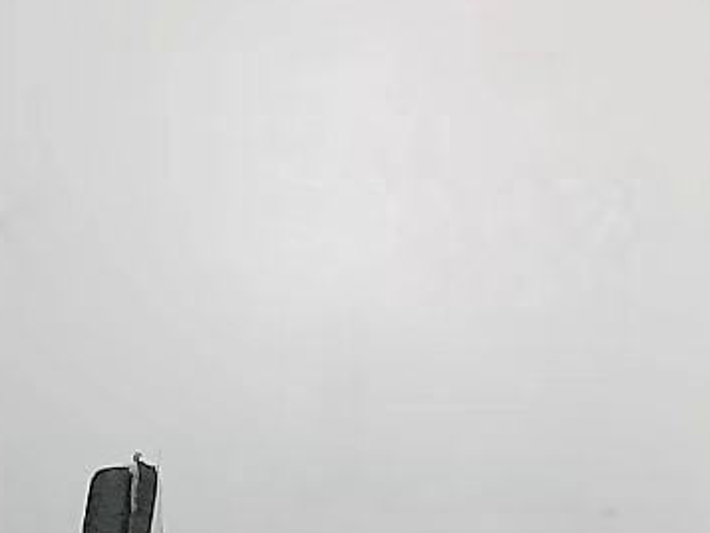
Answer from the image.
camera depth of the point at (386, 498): 8.3 inches.
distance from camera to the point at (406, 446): 8.4 inches.
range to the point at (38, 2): 9.1 inches.
